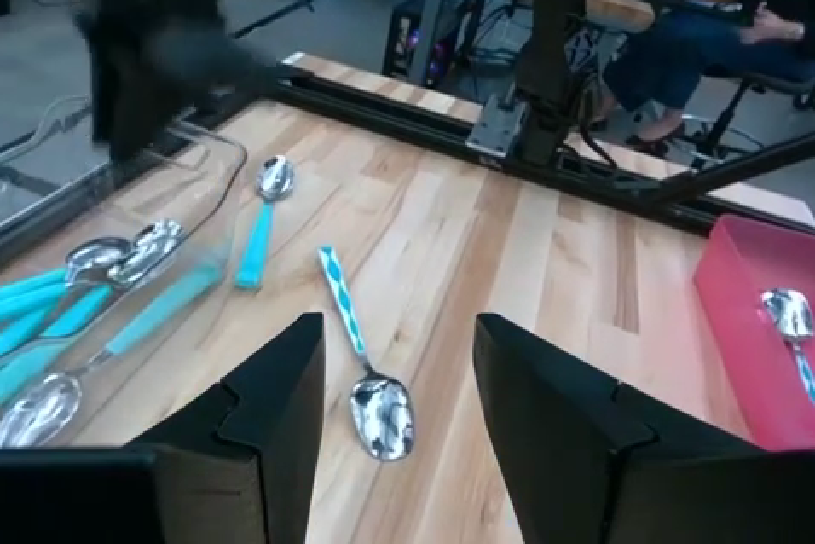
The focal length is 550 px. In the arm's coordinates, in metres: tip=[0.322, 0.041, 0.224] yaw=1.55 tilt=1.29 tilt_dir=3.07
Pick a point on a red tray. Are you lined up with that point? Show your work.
Red tray: at (754, 340)
Going straight down, the gripper lands: below the image
Offset right in the image ≈ 0.338 m
Offset up in the image ≈ 0.223 m
Image right, in the arm's axes = (cos(yaw), sin(yaw)) = (cos(1.55), sin(1.55)) = (0.021, 1.000)
Image up, in the arm's axes = (-sin(yaw), cos(yaw)) = (-1.000, 0.021)
Move = offset right * image right + offset up * image up = 0.338 * (0.021, 1.000) + 0.223 * (-1.000, 0.021) = (-0.216, 0.343) m
New position = tip + move = (0.322, 0.041) + (-0.216, 0.343) = (0.106, 0.384) m
Length of the move = sqrt((-0.216)^2 + 0.343^2) = 0.405 m
Lined up (within 0.02 m)? 0.405 >= 0.02, so no
